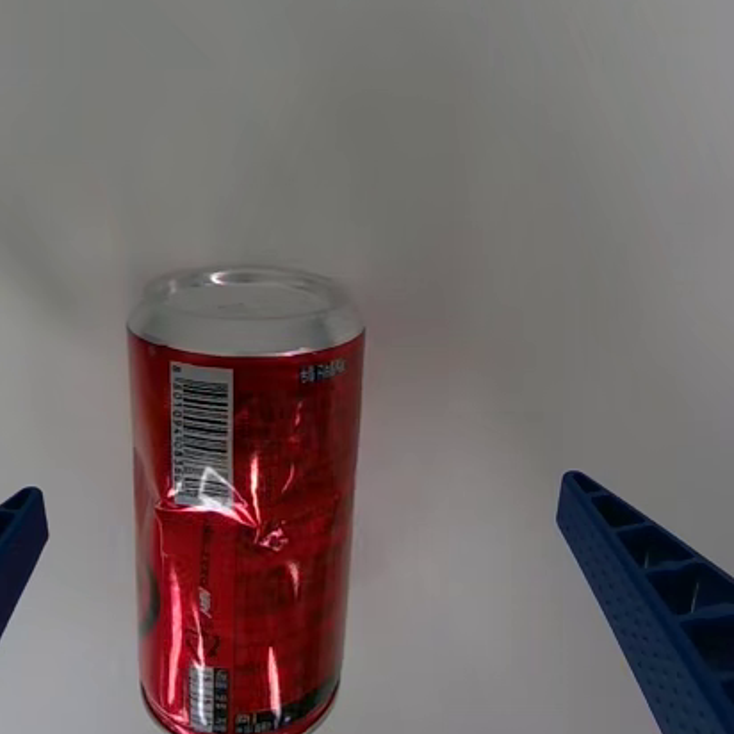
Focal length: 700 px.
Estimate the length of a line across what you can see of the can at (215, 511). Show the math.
True size ~ 4.8 cm
Edges: (136, 511), (351, 511)
Apparent size = 351 - 136 = 215 px
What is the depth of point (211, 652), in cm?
15.0
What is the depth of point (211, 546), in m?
0.144
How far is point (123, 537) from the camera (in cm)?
20.9
